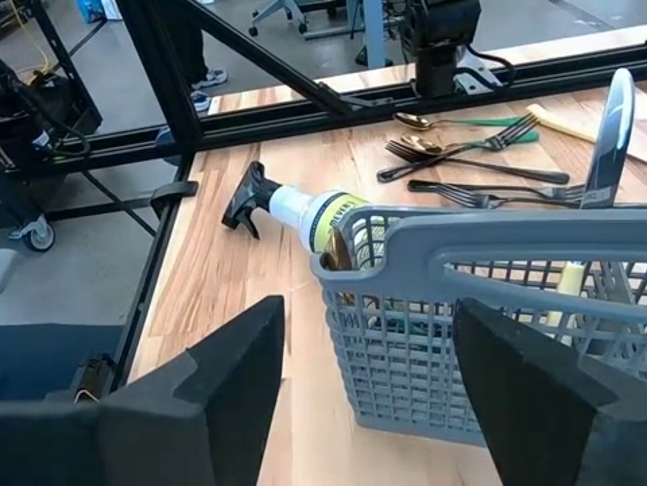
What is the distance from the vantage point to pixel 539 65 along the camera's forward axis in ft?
2.089

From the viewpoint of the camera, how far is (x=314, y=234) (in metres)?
0.392

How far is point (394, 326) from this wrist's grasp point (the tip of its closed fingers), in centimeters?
12.1

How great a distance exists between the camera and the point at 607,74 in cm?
59.4

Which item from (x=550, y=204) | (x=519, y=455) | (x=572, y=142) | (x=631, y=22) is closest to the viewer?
(x=519, y=455)

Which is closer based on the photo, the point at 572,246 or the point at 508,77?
the point at 572,246

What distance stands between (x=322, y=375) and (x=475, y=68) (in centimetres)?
49.6

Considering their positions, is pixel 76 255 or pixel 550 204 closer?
pixel 550 204

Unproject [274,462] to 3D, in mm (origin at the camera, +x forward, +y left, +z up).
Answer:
(302, 34, -151)

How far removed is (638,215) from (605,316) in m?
0.051

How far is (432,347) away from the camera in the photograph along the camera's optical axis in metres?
0.223

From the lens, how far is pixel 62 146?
2.150ft

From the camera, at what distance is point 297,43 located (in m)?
2.977

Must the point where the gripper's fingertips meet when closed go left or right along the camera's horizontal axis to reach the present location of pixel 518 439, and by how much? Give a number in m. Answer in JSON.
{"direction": "right", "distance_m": 0.022}

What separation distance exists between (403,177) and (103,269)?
137.9 cm

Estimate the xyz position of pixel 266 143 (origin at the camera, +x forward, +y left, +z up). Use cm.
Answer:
(62.3, 8.1, 14.0)

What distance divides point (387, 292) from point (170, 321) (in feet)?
0.907

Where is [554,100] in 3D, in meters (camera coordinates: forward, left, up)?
(0.590, -0.316, 0.194)

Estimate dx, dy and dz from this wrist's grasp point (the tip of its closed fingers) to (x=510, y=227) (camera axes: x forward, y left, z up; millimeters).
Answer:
(45, -54, 24)

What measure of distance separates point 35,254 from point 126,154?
133.4cm

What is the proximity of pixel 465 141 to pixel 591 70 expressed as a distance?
238mm

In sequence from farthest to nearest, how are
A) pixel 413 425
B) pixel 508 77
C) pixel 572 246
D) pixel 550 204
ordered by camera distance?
pixel 508 77 → pixel 550 204 → pixel 413 425 → pixel 572 246

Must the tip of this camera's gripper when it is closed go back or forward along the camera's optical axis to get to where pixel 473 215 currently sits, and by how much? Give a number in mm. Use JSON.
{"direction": "forward", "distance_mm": 49}

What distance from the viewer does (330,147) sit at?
0.588 m

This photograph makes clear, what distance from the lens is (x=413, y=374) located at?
0.248 metres

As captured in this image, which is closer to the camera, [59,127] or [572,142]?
[572,142]

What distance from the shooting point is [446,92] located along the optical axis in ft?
1.973
